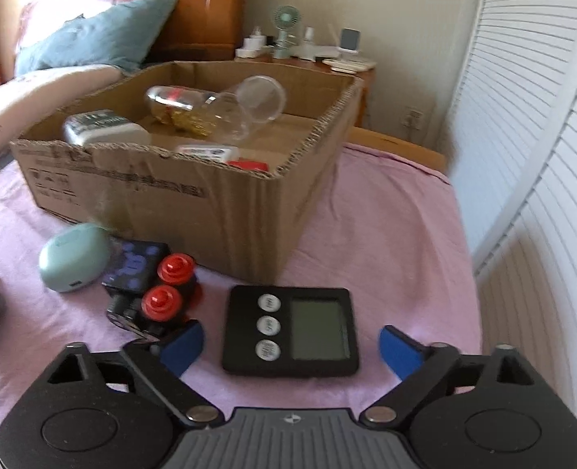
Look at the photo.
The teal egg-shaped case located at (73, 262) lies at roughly 15 cm from the camera.
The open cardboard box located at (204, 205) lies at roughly 14 cm from the camera.
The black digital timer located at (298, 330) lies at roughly 15 cm from the camera.
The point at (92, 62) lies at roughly 77 cm from the camera.
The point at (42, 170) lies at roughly 17 cm from the camera.
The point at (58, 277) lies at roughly 15 cm from the camera.
